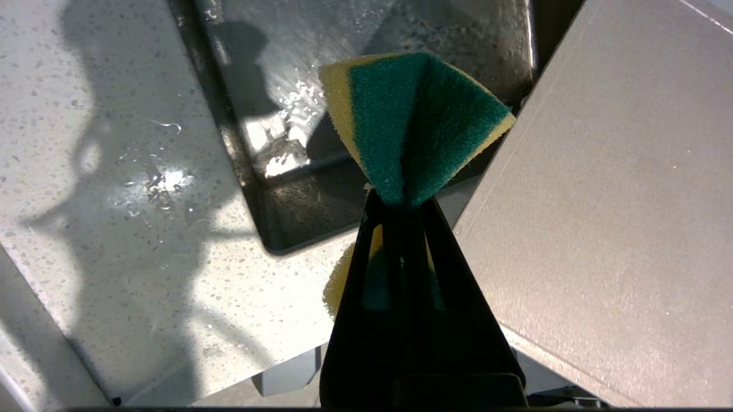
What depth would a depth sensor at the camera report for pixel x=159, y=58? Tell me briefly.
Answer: Measured from the camera, pixel x=159, y=58 is 25.4cm away.
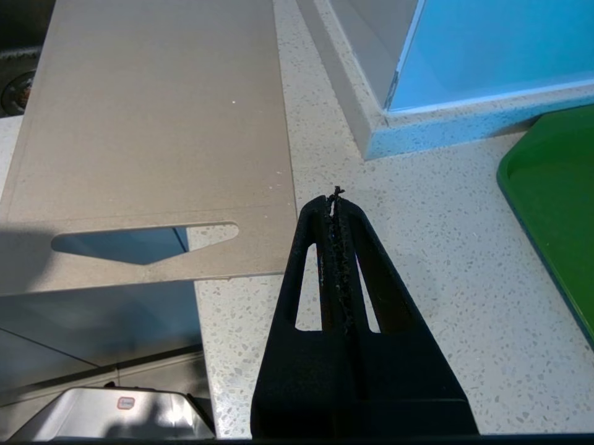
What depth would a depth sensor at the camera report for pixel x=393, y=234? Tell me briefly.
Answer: Measured from the camera, pixel x=393, y=234 is 33.1cm away.
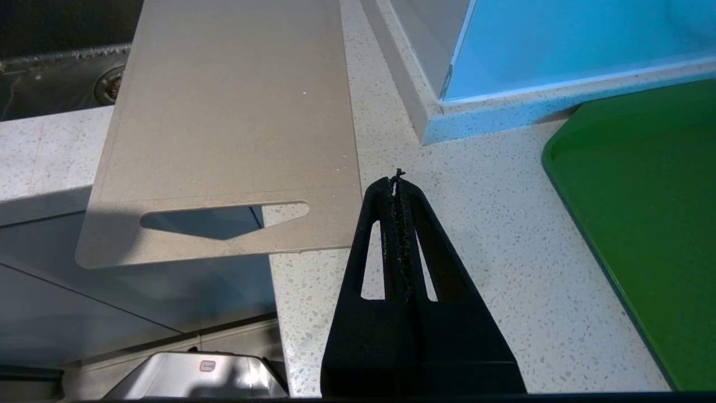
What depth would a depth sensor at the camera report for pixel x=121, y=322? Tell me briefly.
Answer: Measured from the camera, pixel x=121, y=322 is 73.9cm away.
